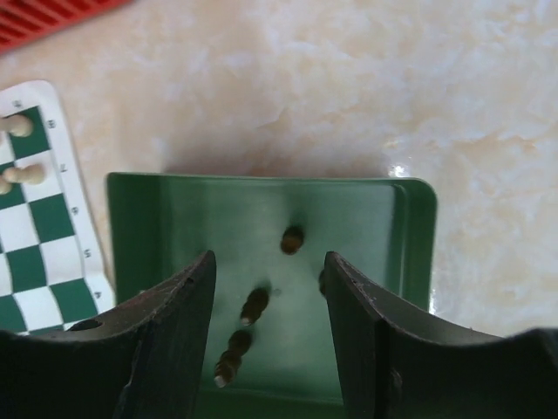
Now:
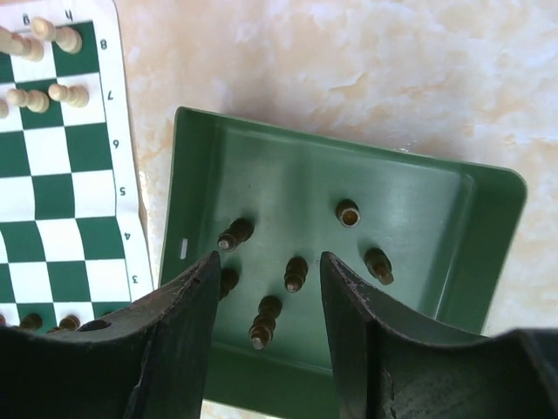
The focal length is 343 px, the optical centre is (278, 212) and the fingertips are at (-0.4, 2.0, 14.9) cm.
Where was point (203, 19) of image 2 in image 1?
[134, 87]
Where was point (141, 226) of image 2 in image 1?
[108, 283]
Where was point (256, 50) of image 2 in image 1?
[184, 105]
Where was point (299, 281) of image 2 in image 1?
[254, 314]
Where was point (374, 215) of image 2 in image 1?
[319, 238]
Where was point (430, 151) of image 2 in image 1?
[359, 169]
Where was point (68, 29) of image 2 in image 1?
[18, 116]
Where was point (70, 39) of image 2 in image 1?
[21, 125]
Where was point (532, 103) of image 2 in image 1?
[444, 108]
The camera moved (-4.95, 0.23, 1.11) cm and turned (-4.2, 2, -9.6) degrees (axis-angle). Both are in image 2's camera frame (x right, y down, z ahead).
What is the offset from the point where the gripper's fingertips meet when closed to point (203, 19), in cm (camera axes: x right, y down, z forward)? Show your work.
Same point in image 1: (134, 87)
Lens distortion: small
Corrected for the turn = (134, 87) rotated by (4.2, -2, 9.6) degrees = (141, 31)
Parallax in x = 141 - 203 = -62 px
Pixels from centre = 141 - 278 = -137 px
Depth = (focal length * move right - pixels from centre * move ahead) / parallax = (343 * (-4.95) - (-137) * 1.11) / (-62) = (-1697.85 - (-152.07)) / (-62) = -1545.78 / (-62) = 24.9 cm
Right of the camera ~ -5.6 cm
Down from the camera ~ -14.1 cm
From the fingertips = (right, down, depth) - fingertips = (-5.6, -14.1, 24.9) - (-0.4, 2.0, 14.9) = (-5.2, -16.1, 10.0) cm
Between the fingers? no
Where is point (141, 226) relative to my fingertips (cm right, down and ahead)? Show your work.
Same point in image 1: (108, 283)
Lens distortion: small
Corrected for the turn = (108, 283) rotated by (4.2, -2, 9.6) degrees = (87, 228)
Parallax in x = 87 - 141 = -54 px
Pixels from centre = 87 - 278 = -191 px
Depth = (focal length * move right - pixels from centre * move ahead) / parallax = (343 * (-4.95) - (-191) * 1.11) / (-54) = (-1697.85 - (-212.01)) / (-54) = -1485.84 / (-54) = 27.5 cm
Right of the camera = (x - centre x) * depth / focal length = (141 - 278) * 27.5 / 343 = -11.0 cm
Down from the camera = (y - centre y) * depth / focal length = (226 - 212) * 27.5 / 343 = 1.1 cm
From the fingertips = (right, down, depth) - fingertips = (-11.0, 1.1, 27.5) - (-0.4, 2.0, 14.9) = (-10.6, -0.9, 12.6) cm
Between the fingers? no
